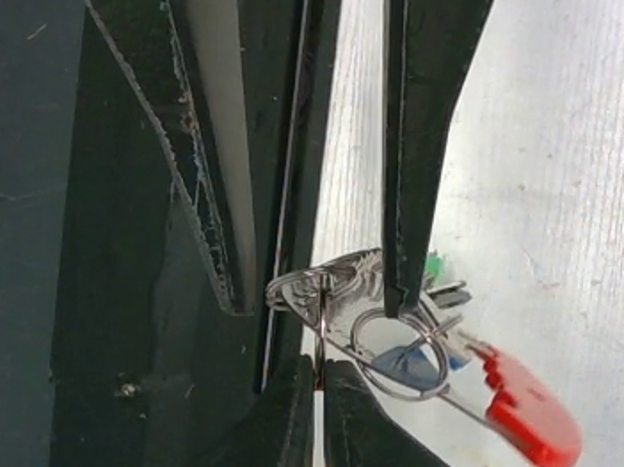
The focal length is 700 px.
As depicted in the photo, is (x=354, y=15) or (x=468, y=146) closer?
(x=468, y=146)

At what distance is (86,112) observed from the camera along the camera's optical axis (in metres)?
0.432

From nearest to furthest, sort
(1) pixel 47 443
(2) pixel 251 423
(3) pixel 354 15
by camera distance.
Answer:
(2) pixel 251 423 < (3) pixel 354 15 < (1) pixel 47 443

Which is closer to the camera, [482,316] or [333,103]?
[482,316]

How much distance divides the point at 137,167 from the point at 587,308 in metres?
0.263

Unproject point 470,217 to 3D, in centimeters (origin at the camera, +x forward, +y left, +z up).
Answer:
(36.6, -8.3, 0.8)

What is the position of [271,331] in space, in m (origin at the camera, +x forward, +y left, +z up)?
(0.395, 0.023, -0.056)

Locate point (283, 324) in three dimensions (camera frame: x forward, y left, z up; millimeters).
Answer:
(395, 16, -52)

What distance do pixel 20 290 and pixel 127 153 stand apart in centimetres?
11.1

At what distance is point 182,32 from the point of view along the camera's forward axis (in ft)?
0.338

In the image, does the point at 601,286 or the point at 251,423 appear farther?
the point at 601,286

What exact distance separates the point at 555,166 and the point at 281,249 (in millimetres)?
153

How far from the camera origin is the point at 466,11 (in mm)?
100

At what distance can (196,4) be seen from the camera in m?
0.106

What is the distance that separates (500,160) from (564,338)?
0.097 meters

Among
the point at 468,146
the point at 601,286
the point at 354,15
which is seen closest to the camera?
the point at 601,286

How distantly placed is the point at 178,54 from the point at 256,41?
31.2 cm

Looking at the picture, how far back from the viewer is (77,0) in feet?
1.437

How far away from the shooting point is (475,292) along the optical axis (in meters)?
0.363

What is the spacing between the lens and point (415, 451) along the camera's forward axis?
0.090 meters

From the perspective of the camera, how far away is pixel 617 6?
0.352m

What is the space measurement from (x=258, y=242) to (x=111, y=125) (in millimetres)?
116

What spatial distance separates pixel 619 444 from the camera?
337 mm
